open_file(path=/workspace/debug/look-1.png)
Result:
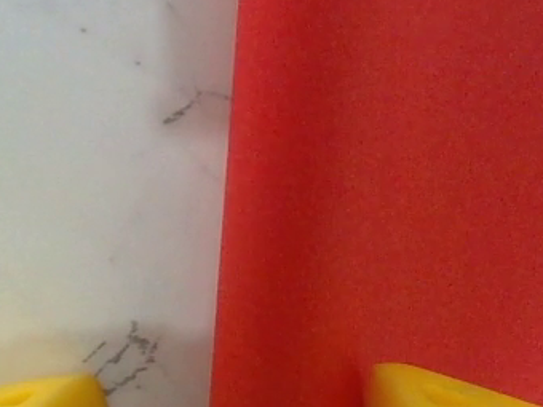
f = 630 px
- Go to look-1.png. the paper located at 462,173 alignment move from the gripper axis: right 35 millimeters, then up 30 millimeters
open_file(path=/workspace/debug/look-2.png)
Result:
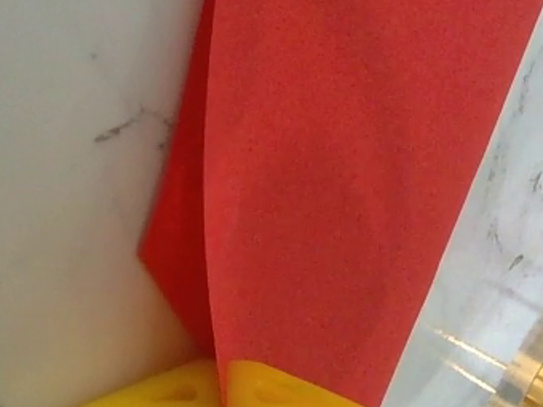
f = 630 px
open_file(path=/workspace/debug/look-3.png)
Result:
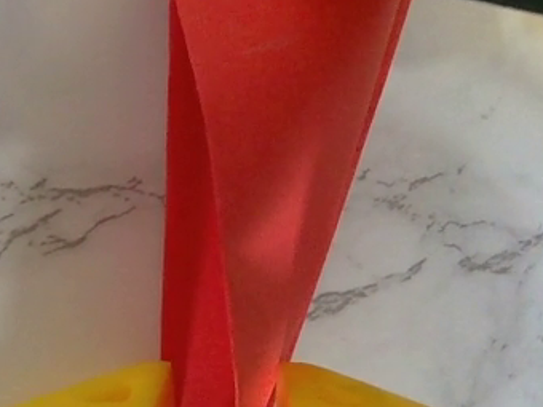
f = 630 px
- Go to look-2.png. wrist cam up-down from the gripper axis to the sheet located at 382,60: up 44 millimeters
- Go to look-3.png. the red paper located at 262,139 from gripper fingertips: 39 millimeters
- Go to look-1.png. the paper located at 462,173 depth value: 94 millimeters
